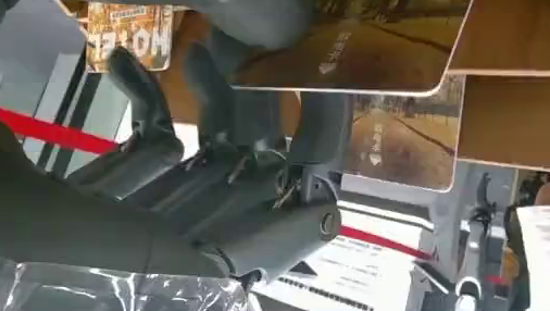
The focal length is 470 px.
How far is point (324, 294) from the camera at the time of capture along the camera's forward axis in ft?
21.063

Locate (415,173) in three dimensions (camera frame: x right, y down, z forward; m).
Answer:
(0.049, 0.006, 0.162)

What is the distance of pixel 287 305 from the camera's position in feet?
21.754

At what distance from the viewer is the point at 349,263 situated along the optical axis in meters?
6.276

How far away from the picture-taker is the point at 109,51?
0.192m

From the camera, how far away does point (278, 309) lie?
666.1 centimetres

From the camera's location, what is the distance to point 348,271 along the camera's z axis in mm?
6277

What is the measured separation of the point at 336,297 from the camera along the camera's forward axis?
20.669 feet

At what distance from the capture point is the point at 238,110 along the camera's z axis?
0.148 metres

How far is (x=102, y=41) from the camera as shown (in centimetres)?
19.4
